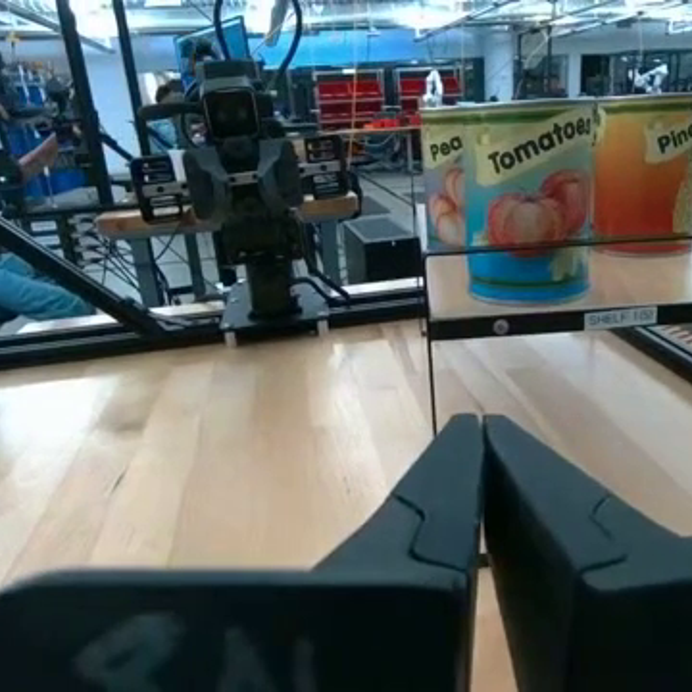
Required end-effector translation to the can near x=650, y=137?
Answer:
Right 12.6 cm, up 4.2 cm, forward 30.3 cm.
